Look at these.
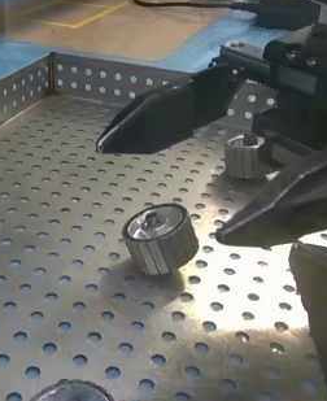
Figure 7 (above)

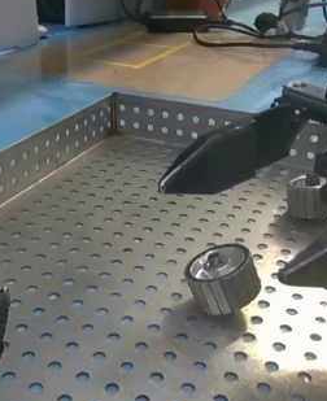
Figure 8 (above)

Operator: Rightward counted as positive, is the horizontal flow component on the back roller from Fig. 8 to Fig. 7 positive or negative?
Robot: Negative.
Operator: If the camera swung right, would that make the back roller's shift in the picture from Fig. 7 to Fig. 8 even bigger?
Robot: No.
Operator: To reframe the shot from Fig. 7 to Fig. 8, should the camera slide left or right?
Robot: Left.
